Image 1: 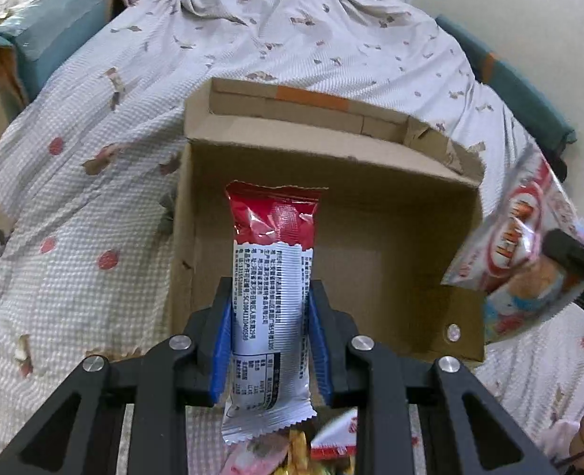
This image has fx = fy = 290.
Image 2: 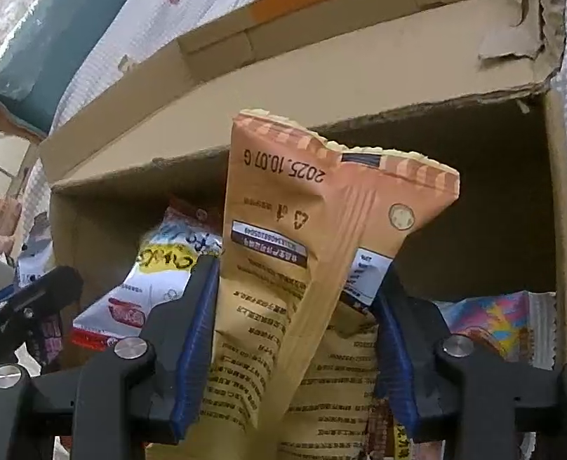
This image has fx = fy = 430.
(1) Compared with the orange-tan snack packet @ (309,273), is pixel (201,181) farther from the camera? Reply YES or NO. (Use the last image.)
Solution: YES
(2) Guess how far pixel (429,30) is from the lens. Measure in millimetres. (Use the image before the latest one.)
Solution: 844 millimeters
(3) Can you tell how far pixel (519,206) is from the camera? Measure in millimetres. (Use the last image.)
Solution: 184 millimeters
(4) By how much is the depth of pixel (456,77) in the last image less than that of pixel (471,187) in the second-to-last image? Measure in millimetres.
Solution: 133 millimeters
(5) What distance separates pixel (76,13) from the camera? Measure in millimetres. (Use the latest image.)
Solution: 543 millimeters
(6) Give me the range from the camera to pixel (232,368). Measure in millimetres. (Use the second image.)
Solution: 108 millimeters
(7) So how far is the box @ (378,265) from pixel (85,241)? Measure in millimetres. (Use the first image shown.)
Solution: 329 millimeters
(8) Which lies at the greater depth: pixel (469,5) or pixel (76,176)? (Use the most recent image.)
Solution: pixel (76,176)
